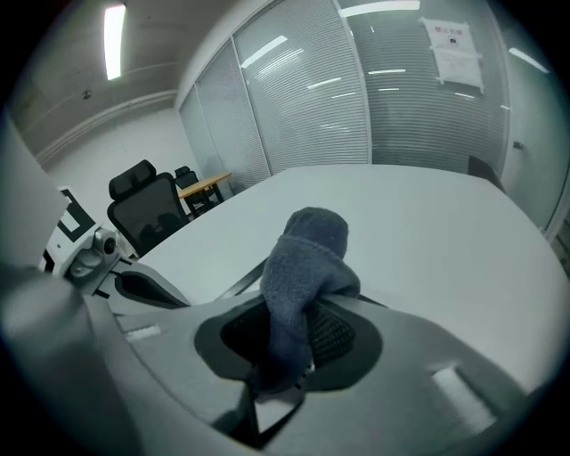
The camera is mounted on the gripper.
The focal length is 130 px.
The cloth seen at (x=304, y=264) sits eight centimetres from the camera.
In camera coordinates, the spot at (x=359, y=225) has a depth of twenty-two centimetres.
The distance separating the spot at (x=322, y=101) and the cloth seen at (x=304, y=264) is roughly one hundred twenty-seven centimetres.
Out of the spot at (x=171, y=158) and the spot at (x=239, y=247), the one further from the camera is the spot at (x=171, y=158).
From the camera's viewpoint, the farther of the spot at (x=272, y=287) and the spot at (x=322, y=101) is the spot at (x=322, y=101).
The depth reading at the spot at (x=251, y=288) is sixteen centimetres.
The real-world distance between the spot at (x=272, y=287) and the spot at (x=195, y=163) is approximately three hundred sixty-six centimetres.
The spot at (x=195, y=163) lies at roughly two hundred sixty-six centimetres from the camera.
